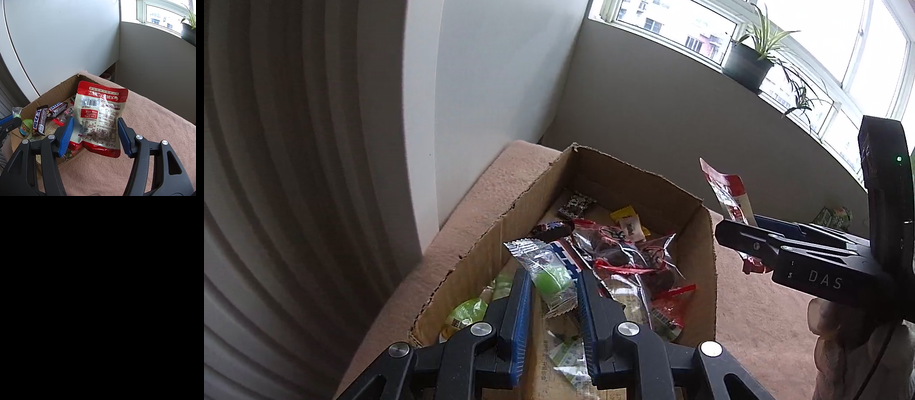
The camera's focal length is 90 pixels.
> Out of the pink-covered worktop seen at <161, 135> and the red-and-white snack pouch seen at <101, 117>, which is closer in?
the red-and-white snack pouch
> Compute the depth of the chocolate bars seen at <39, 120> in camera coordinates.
approximately 161 millimetres
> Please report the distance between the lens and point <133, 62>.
approximately 628 millimetres
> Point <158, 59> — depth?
approximately 487 millimetres
